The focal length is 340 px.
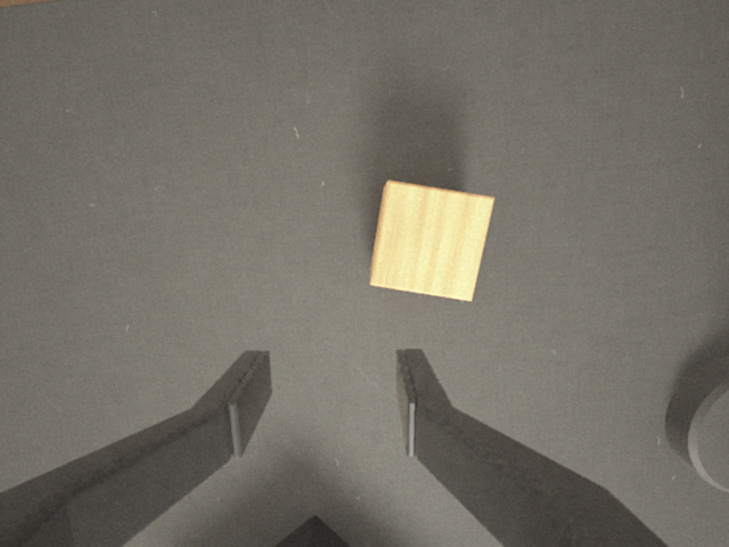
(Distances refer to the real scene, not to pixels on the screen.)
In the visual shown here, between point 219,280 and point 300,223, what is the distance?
64 millimetres

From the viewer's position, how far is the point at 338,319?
22.0cm

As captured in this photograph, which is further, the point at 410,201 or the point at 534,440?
the point at 534,440

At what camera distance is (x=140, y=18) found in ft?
0.624

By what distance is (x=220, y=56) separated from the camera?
19.3 cm

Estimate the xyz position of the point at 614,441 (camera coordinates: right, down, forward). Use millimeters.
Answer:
(171, 115, 232)

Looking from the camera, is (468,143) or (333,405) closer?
(468,143)

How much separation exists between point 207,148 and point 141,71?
0.055 meters

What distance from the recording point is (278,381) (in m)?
0.229

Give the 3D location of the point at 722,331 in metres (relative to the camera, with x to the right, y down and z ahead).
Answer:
(0.228, 0.037, 0.216)

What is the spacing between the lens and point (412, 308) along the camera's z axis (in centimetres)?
21.8

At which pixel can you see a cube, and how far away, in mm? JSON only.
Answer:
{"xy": [429, 239], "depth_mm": 160}

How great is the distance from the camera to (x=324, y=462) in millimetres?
239

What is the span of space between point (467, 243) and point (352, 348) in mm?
106

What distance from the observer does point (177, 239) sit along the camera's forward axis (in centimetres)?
21.3

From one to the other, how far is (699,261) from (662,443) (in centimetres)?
12.6

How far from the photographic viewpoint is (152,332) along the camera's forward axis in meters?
0.224

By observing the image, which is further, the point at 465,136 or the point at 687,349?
the point at 687,349
